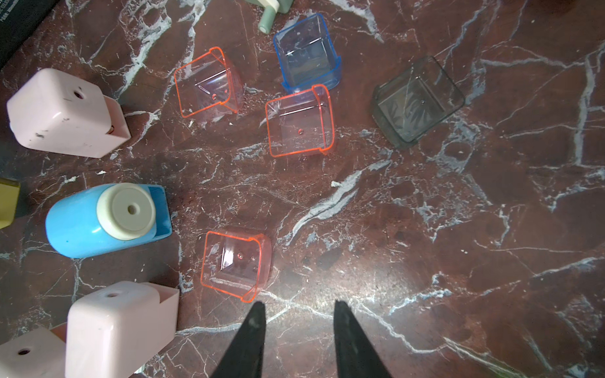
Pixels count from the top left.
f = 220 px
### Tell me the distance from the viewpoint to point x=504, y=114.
0.194 m.

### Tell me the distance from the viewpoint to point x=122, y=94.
0.279 m.

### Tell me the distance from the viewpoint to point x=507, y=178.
0.192 m.

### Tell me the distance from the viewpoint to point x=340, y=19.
0.225 m.

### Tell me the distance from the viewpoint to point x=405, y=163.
0.209 m.

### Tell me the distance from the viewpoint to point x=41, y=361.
0.221 m.

